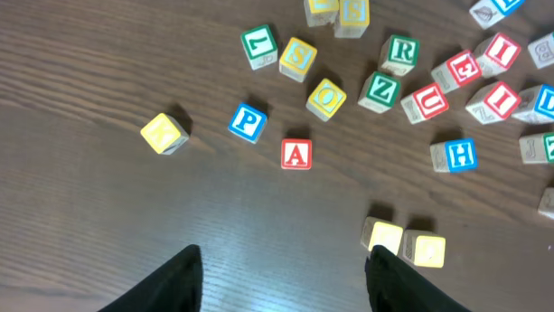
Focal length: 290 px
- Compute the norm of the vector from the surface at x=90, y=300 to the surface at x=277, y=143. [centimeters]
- About 26.4 cm, straight-line.
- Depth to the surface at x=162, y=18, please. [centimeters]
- Somewhere near 32.8 cm.
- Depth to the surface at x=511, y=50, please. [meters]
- That's 0.295 m.
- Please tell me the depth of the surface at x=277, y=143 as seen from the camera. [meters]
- Maybe 0.323 m.
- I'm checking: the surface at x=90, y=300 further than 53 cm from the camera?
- No.
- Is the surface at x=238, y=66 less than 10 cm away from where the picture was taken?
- No.
